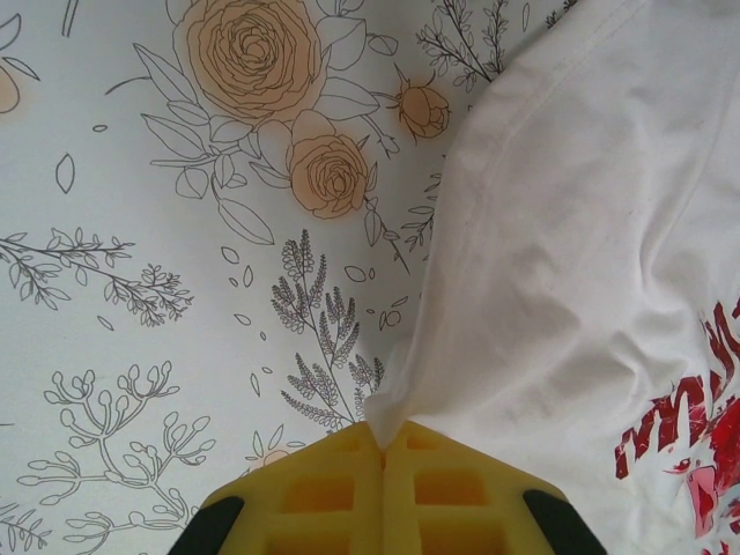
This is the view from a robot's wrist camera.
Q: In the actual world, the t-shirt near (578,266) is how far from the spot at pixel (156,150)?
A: The Euclidean distance from the t-shirt near (578,266) to the spot at pixel (156,150) measures 6.6 inches.
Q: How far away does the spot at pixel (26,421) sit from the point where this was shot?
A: Along the camera's viewing axis, the spot at pixel (26,421) is 5.0 inches out.
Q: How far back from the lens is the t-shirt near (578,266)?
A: The scene depth at the t-shirt near (578,266) is 7.6 inches.
